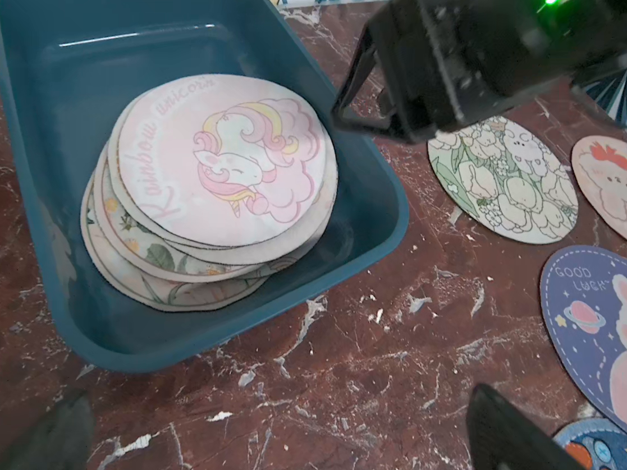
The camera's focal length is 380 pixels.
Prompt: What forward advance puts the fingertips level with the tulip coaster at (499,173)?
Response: 331mm

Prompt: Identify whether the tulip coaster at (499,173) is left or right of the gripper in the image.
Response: right

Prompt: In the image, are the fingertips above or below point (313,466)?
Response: above

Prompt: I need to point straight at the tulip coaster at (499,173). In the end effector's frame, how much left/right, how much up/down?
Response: right: 254mm; down: 95mm

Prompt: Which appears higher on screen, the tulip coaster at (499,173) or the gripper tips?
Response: the tulip coaster at (499,173)

